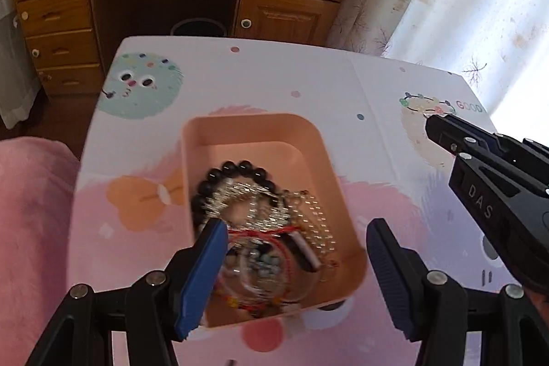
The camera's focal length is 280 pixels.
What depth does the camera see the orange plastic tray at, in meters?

0.304

